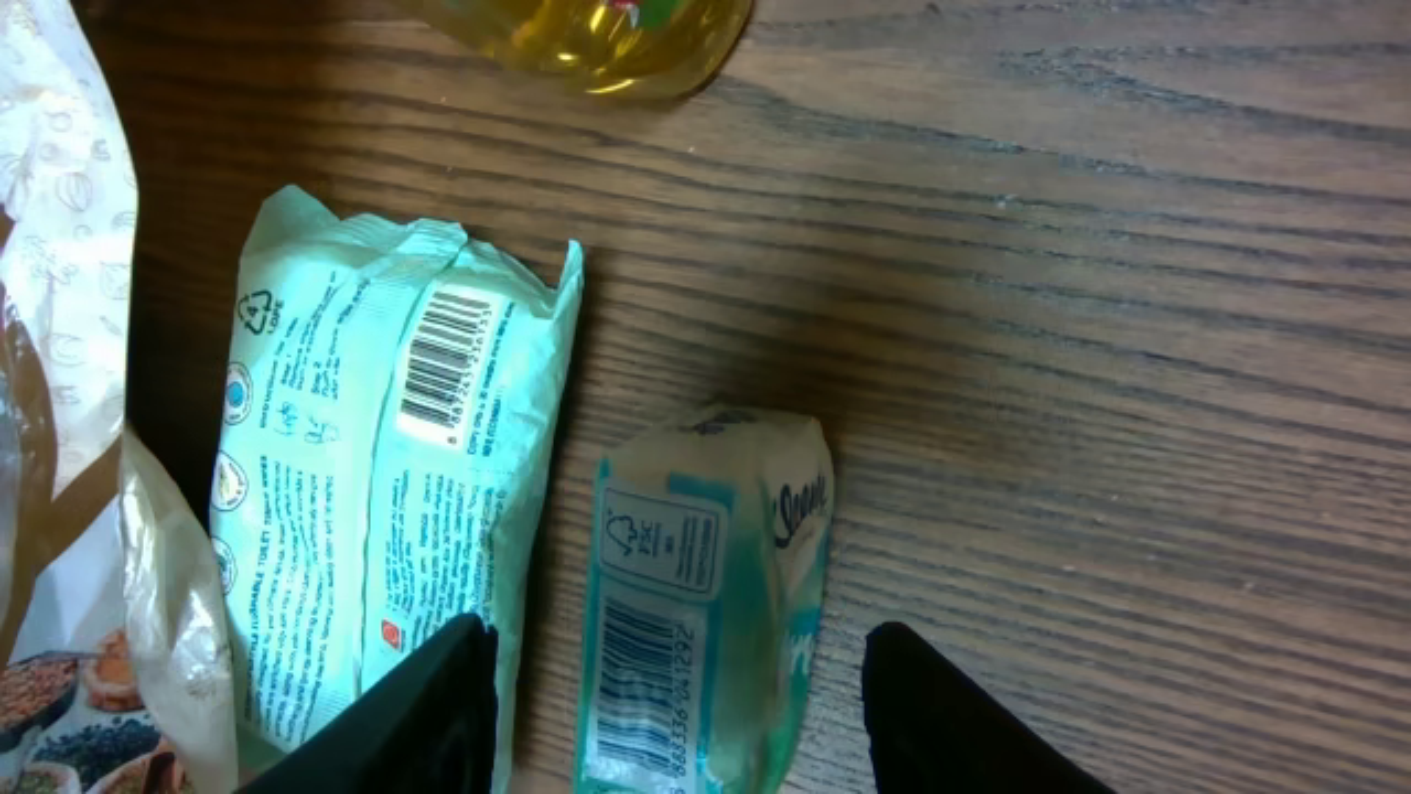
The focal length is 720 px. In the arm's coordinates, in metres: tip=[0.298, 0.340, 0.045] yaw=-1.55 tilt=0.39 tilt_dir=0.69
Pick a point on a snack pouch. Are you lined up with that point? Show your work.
Snack pouch: at (404, 334)
Going straight down, the gripper lands at: (697, 655)
Offset right in the image ≈ -0.065 m
Offset up in the image ≈ 0.040 m
Image right, in the arm's axes = (cos(yaw), sin(yaw)) = (cos(-1.55), sin(-1.55)) = (0.021, -1.000)
Image up, in the arm's axes = (-sin(yaw), cos(yaw)) = (1.000, 0.021)
Move = offset right × image right + offset up × image up = -0.065 × (0.021, -1.000) + 0.040 × (1.000, 0.021) = (0.039, 0.066) m
New position = tip + move = (0.298, 0.340) + (0.039, 0.066) = (0.337, 0.406) m
Length of the move = √(0.039² + 0.066²) = 0.077 m
Lined up (within 0.02 m)? 0.077 ≥ 0.02, so no
